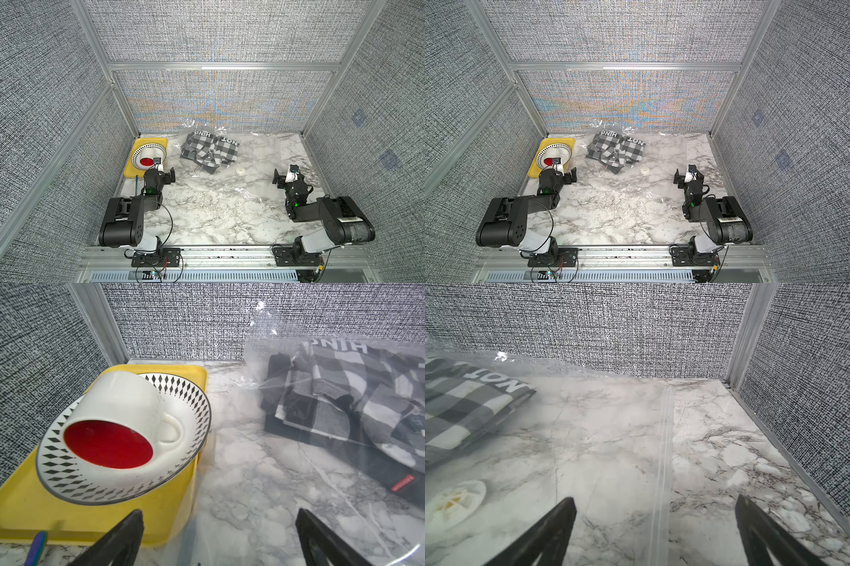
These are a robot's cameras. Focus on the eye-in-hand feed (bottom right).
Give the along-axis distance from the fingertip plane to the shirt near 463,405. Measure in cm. 16.1 centimeters.
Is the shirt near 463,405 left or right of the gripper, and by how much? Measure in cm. 29.0 centimeters left.
